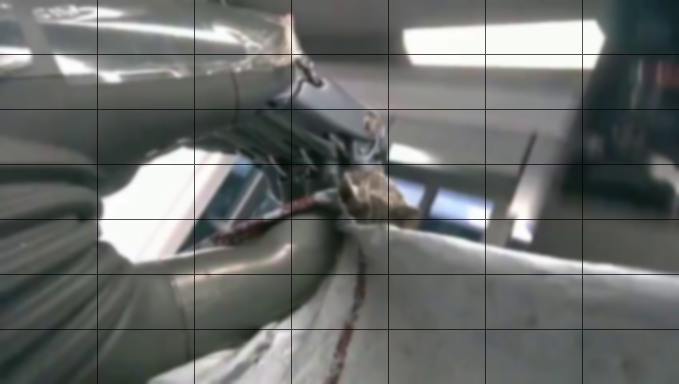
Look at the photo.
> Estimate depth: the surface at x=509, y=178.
The distance between the camera and the surface at x=509, y=178 comes out to 1.79 m.
